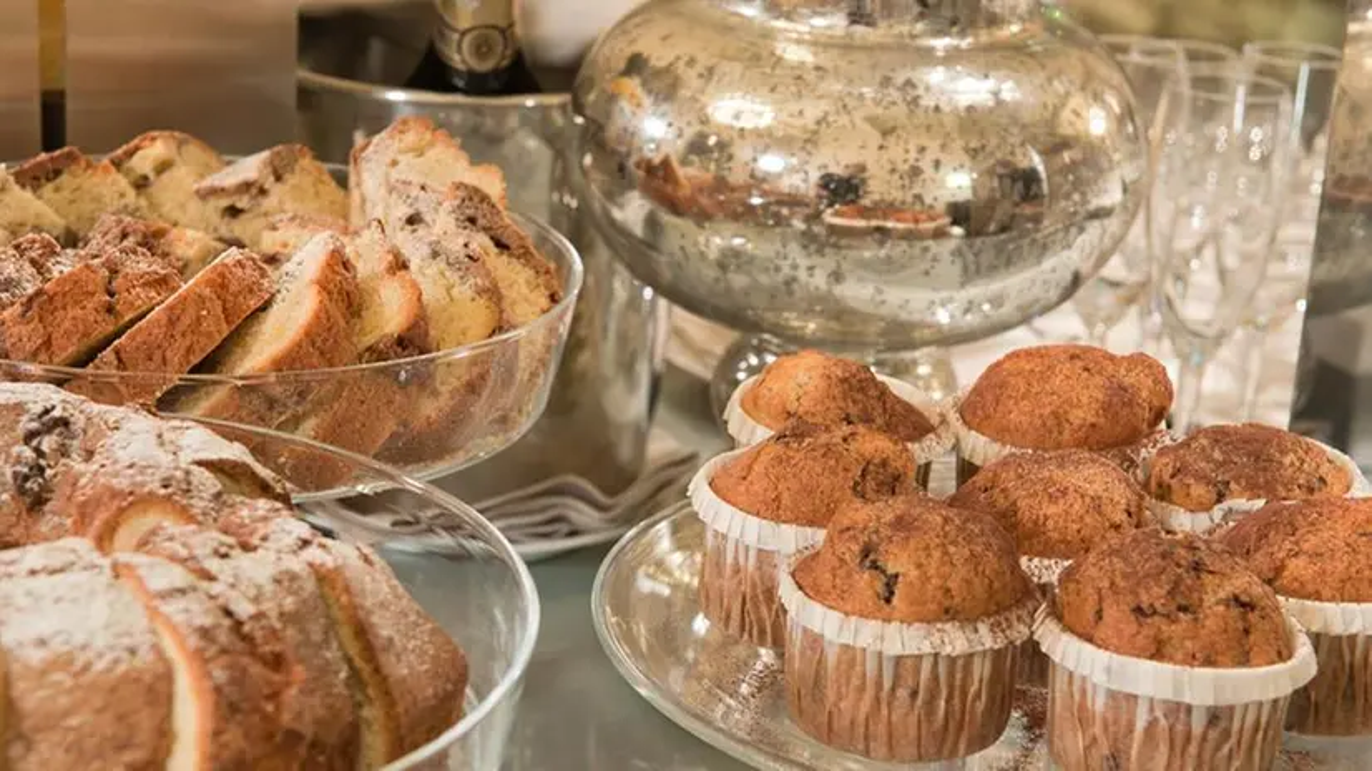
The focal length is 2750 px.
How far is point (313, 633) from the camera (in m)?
0.590
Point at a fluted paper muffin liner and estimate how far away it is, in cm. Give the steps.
Pixel: (901, 678)
Edges: (784, 665), (1014, 692)
Span in the image = √((1014 − 784)² + (692 − 665)²) = 232 px
True span ≈ 6.5 cm
Distance = focal length × true span / span in the image = 2750 × 6.5 / 232 = 77.0 cm
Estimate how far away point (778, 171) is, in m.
0.921
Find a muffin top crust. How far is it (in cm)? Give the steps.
Pixel: (1173, 604)
Edges: (1060, 580), (1286, 628)
Span in the image = √((1286 − 1060)² + (628 − 580)²) = 231 px
True span ≈ 6.3 cm
Distance = focal length × true span / span in the image = 2750 × 6.3 / 231 = 75.0 cm
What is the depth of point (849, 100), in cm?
91.8
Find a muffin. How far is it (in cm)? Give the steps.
Pixel: (906, 630)
Edges: (869, 756), (942, 504)
Span in the image = √((942 − 869)² + (756 − 504)²) = 262 px
True span ≈ 7.4 cm
Distance = focal length × true span / span in the image = 2750 × 7.4 / 262 = 77.7 cm
